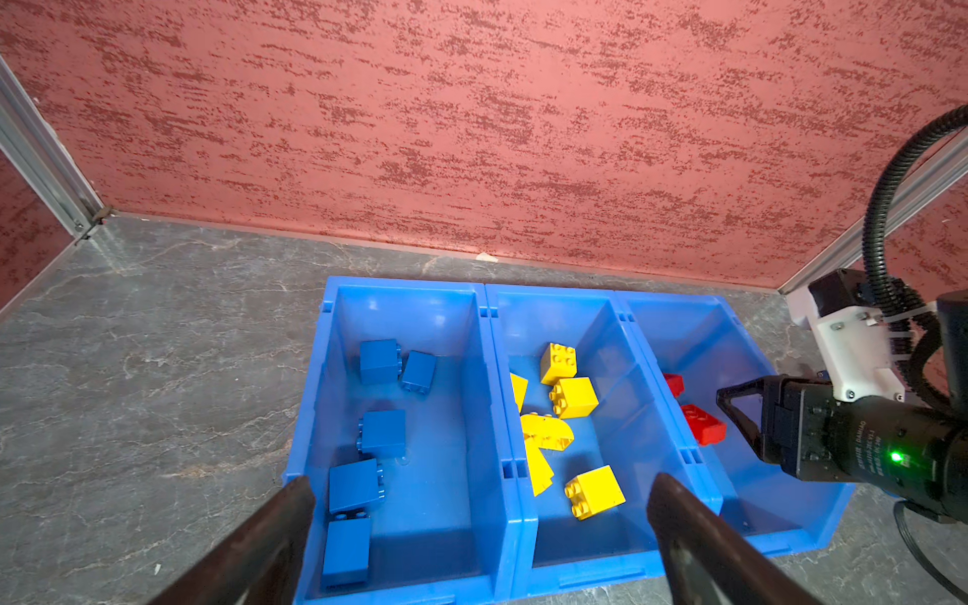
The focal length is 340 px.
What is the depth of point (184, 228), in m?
0.467
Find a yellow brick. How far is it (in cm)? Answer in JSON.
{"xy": [593, 492], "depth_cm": 31.7}
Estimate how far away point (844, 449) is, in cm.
23.7
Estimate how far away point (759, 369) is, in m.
0.353
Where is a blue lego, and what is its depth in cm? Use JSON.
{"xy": [381, 439], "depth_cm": 31.4}
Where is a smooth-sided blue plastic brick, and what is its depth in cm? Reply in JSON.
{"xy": [418, 374], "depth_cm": 37.7}
